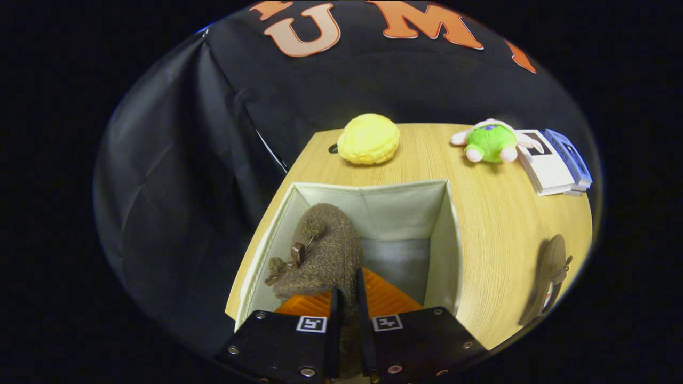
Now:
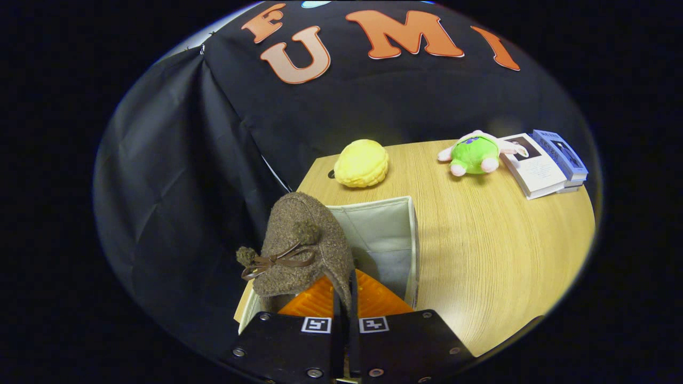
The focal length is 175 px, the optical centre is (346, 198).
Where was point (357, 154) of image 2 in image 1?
[365, 129]
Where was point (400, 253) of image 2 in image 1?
[417, 241]
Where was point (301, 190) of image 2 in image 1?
[298, 166]
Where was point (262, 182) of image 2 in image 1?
[254, 156]
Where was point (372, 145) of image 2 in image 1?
[382, 120]
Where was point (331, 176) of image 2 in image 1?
[332, 151]
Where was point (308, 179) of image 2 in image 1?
[306, 154]
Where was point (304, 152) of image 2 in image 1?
[302, 125]
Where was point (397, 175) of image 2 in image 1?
[407, 154]
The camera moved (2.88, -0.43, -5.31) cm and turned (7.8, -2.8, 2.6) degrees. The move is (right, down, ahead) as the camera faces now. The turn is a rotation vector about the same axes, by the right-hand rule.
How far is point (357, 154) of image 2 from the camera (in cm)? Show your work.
Same point in image 1: (365, 129)
Lens distortion: too large to triangulate
Depth by eye ≈ 45.9 cm
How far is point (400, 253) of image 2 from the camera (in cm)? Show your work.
Same point in image 1: (417, 241)
Lens distortion: too large to triangulate
Depth by eye ≈ 27.8 cm
